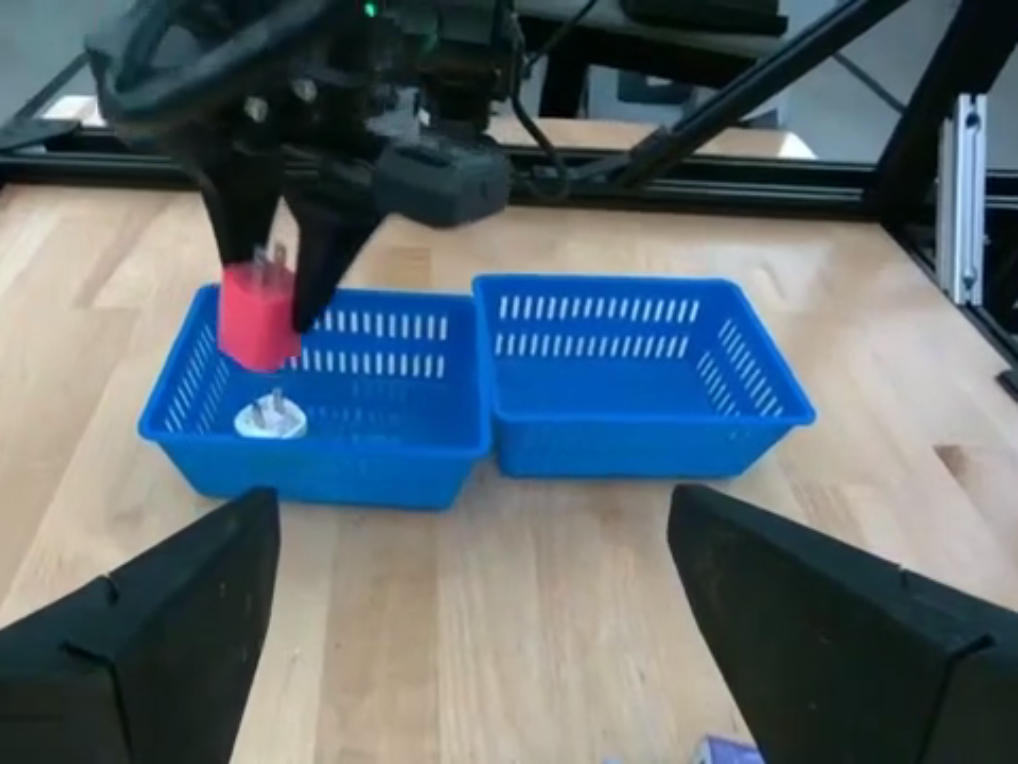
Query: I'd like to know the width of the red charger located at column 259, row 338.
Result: approx. 3.2 centimeters
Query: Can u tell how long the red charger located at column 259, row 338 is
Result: approx. 4.9 centimeters
